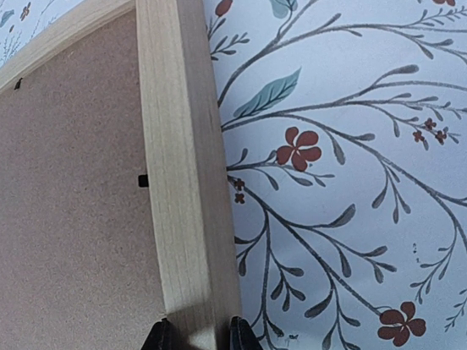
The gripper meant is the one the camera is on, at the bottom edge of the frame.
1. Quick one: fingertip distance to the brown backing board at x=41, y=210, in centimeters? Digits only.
11.7
